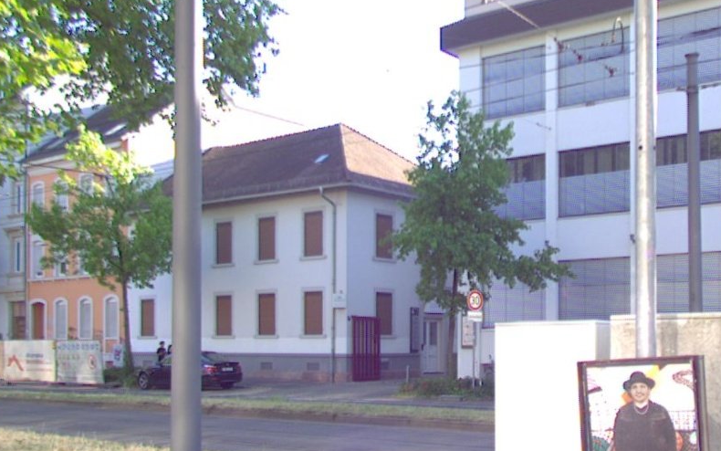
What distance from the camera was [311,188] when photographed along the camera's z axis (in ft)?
125

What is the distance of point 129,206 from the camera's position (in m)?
39.0

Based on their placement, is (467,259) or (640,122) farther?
(467,259)

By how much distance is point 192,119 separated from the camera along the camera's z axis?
24.8 ft

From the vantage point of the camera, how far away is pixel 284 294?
3946 cm

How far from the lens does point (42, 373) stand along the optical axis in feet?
133

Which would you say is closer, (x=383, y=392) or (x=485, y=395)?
(x=485, y=395)

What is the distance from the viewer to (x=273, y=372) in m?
39.5

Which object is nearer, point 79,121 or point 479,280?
point 79,121

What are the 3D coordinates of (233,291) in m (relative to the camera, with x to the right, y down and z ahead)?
(-5.63, 2.93, 41.63)

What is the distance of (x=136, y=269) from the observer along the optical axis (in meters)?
38.5

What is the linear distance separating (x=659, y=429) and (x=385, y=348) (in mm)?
34674

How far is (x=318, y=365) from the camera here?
37709 mm

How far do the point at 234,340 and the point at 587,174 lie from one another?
60.1 ft

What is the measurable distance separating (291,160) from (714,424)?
132 feet

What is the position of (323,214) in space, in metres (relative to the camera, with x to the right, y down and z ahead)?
(-1.46, -0.43, 38.34)

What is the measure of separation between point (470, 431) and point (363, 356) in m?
21.4

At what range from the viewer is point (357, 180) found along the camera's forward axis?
1487 inches

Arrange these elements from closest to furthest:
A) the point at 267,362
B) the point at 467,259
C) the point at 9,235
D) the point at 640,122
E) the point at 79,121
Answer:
the point at 640,122
the point at 79,121
the point at 467,259
the point at 267,362
the point at 9,235

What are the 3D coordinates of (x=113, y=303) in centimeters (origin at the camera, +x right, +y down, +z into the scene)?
(-1243, 394, 4784)

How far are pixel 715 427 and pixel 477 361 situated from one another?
28.7 metres

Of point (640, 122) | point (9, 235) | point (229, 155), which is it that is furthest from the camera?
point (9, 235)

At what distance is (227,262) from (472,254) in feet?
59.1
